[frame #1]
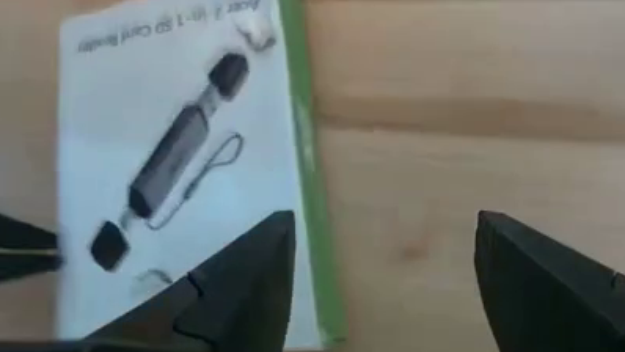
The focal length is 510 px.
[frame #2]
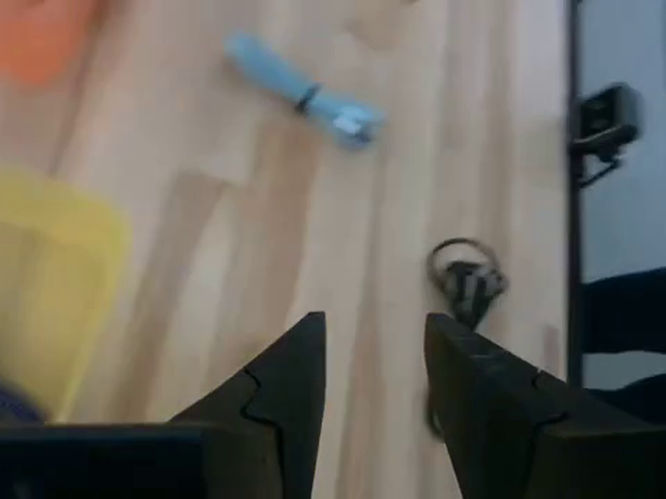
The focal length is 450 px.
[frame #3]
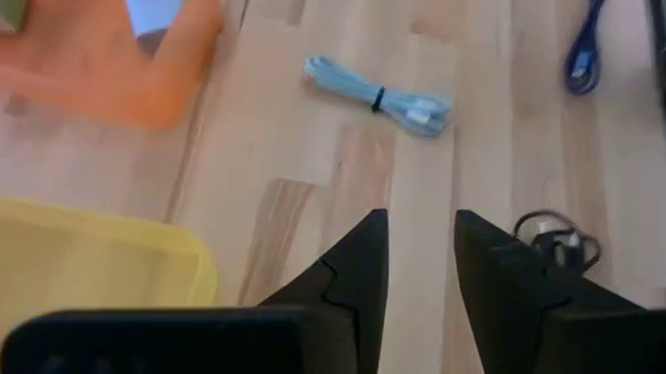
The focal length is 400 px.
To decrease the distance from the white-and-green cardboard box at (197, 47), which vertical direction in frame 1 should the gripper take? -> up
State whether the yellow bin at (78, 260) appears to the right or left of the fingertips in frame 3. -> left
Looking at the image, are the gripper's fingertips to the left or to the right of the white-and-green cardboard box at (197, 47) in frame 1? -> right
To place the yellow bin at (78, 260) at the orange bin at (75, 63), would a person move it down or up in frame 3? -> up
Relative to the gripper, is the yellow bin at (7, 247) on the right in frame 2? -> no
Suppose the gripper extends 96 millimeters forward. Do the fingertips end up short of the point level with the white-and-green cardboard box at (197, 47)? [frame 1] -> no
